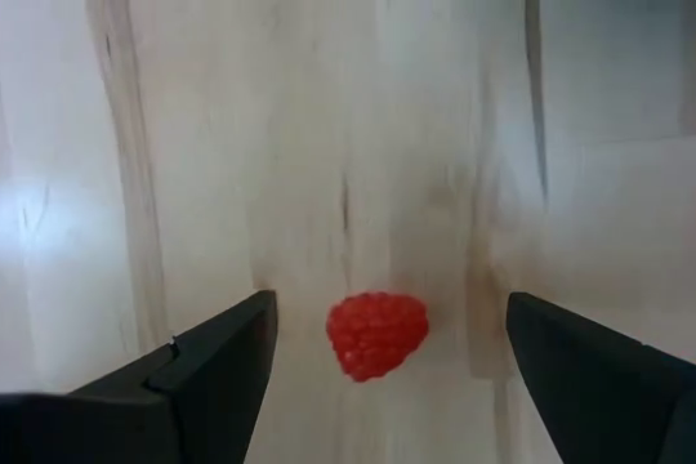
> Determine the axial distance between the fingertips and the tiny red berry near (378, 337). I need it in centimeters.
0.8 centimeters
